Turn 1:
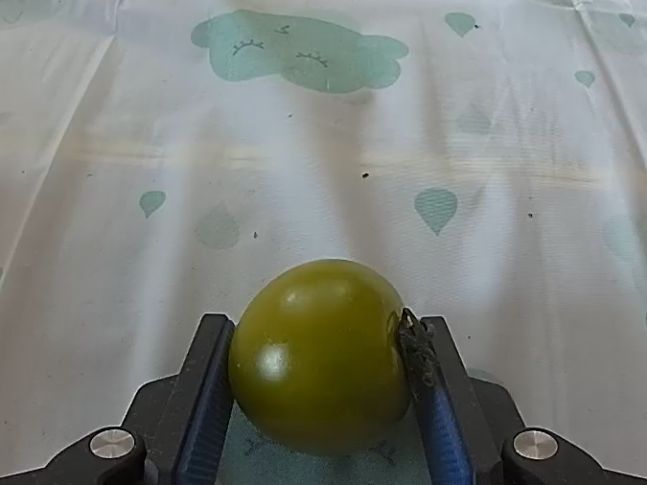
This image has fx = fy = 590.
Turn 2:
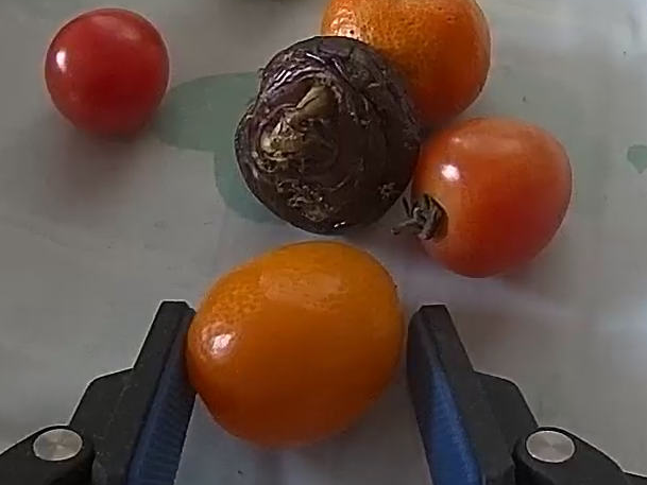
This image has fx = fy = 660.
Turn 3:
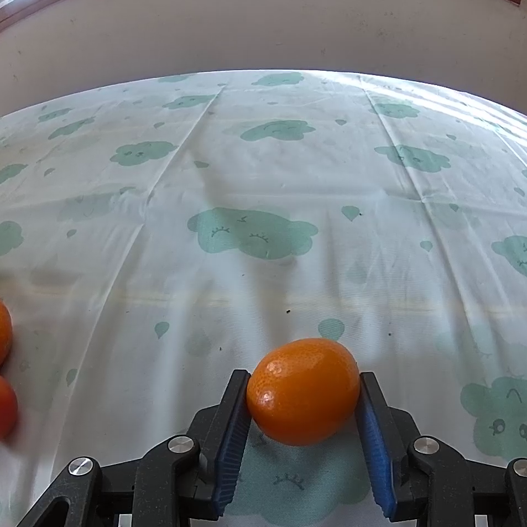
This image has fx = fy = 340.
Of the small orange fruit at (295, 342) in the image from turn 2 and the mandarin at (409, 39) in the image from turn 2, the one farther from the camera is the mandarin.
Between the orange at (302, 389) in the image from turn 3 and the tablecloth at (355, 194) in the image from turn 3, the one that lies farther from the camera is the tablecloth.
